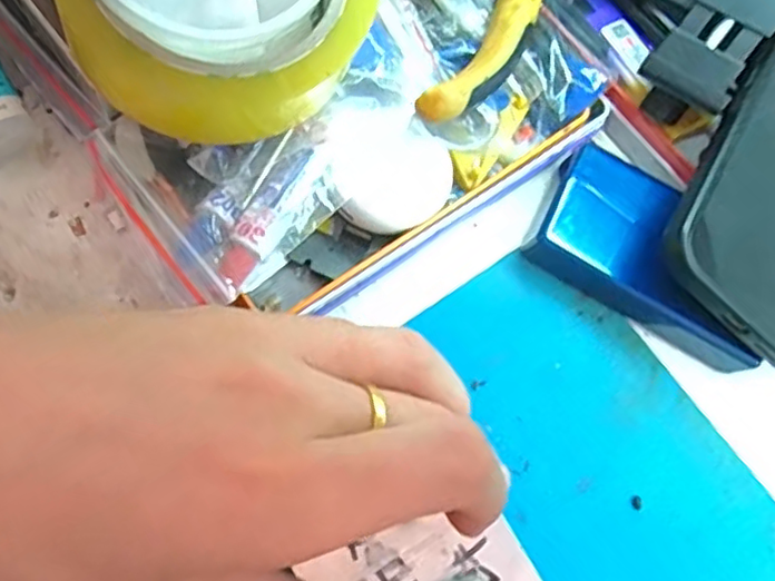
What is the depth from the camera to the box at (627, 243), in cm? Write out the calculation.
Edges: (539, 230), (761, 360)
Physical size across the line of sight ≈ 9.6 cm
Size in the image = sqrt((761 - 539)^2 + (360 - 230)^2) = 257 px
Focal length ≈ 690 px
Depth = focal length * physical size / size in the image = 690 * 9.6 / 257 = 25.8 cm
